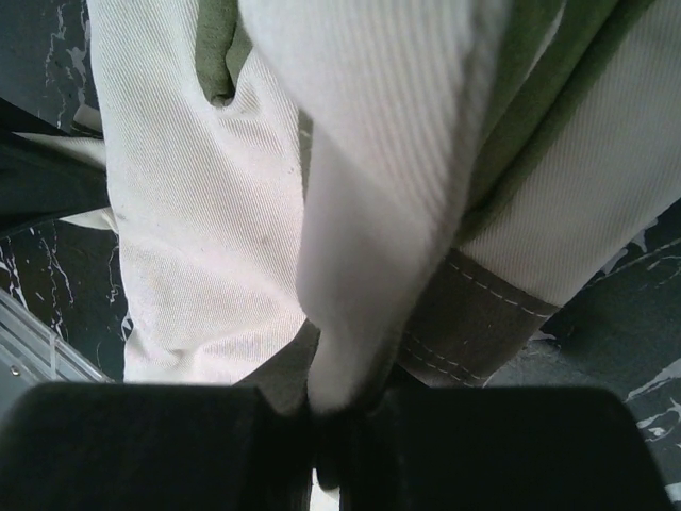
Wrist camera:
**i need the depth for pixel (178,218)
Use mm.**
136 millimetres or so.

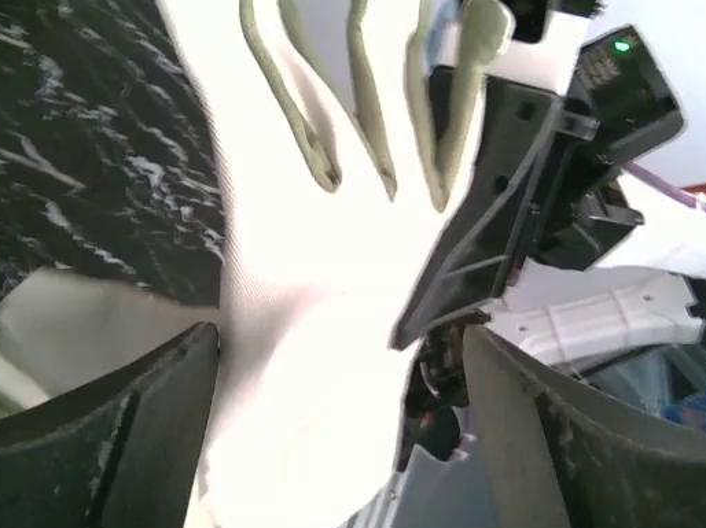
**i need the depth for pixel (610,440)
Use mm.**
70 millimetres or so.

